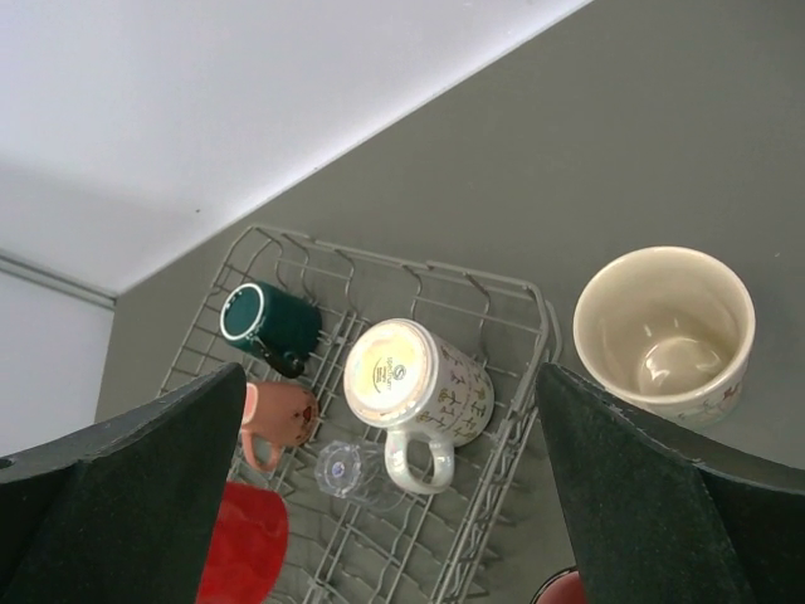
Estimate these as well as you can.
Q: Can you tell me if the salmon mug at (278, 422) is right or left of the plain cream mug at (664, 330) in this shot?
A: Left.
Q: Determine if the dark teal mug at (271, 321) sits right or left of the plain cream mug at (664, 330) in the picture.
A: Left.
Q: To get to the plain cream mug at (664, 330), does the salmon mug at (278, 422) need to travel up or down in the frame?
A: Up.
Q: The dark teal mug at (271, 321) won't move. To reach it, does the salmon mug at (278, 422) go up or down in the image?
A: Up.
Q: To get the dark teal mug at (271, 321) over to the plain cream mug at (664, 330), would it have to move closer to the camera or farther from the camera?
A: Closer.
